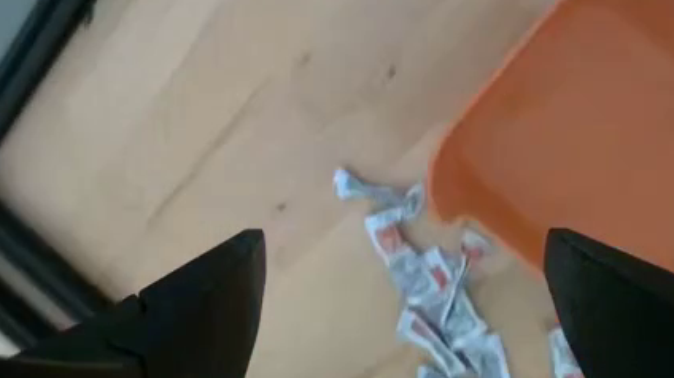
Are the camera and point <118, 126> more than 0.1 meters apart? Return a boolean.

True

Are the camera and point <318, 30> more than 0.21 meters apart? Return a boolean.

True

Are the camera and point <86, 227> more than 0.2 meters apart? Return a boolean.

True

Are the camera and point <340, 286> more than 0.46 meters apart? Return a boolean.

False

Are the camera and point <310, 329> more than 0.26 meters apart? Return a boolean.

True

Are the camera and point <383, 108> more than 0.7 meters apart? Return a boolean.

False

